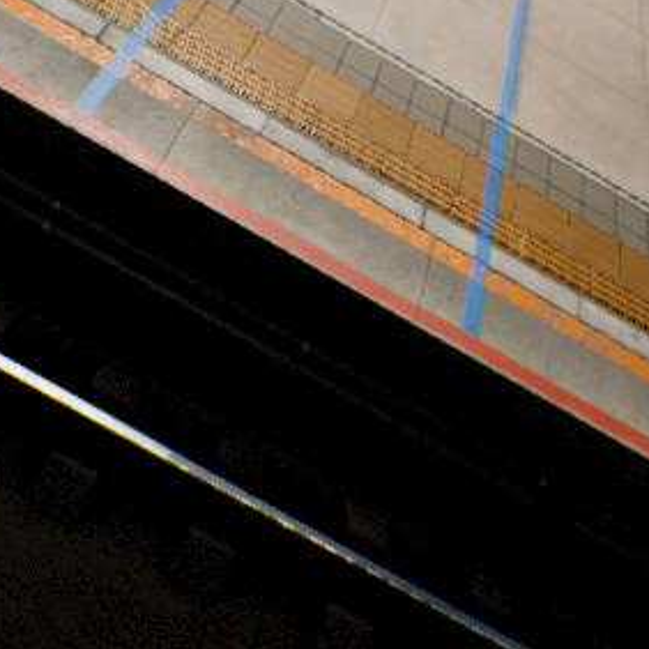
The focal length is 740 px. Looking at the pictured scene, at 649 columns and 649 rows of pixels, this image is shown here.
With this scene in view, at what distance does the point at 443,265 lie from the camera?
5.52 m

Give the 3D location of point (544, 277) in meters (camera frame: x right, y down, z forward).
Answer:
(1.65, -0.42, 5.96)

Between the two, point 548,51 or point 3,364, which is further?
point 548,51

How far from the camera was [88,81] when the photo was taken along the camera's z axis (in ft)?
15.4

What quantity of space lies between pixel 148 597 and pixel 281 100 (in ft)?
11.5

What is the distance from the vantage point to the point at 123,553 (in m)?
4.85

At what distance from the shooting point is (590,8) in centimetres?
855

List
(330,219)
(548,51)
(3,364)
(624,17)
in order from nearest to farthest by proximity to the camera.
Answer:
(3,364), (330,219), (548,51), (624,17)

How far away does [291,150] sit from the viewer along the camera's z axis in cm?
529

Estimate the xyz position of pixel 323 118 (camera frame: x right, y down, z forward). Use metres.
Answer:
(-0.01, -1.62, 5.60)

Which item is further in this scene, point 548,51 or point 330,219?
point 548,51

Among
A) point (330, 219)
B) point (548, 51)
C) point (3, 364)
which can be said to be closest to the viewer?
point (3, 364)

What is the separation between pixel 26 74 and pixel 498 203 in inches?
149

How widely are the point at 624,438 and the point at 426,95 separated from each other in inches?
119

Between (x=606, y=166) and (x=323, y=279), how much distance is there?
3502mm

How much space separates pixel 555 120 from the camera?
277 inches

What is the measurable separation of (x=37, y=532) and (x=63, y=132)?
8.17 ft

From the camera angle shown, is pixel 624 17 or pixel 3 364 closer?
pixel 3 364

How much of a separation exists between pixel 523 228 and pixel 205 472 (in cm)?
313

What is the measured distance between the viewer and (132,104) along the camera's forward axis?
4.79 metres

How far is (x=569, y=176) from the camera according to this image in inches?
266

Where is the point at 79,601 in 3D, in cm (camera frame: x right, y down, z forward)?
(-148, 159, 463)

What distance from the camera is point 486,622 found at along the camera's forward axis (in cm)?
571
